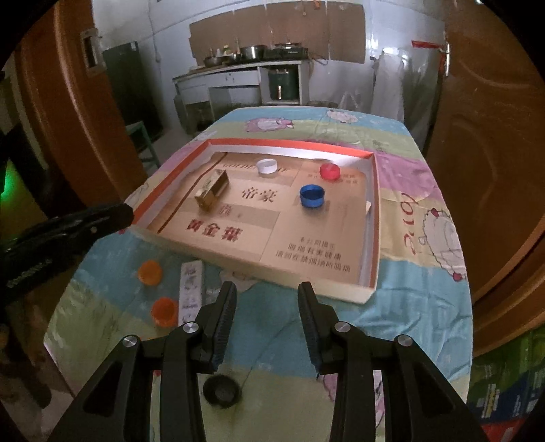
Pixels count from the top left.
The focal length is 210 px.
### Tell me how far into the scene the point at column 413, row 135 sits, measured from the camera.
About 43.1 in

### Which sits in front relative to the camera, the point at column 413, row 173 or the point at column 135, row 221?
The point at column 135, row 221

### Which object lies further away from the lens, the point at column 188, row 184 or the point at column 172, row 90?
The point at column 172, row 90

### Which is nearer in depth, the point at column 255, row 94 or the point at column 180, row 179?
The point at column 180, row 179

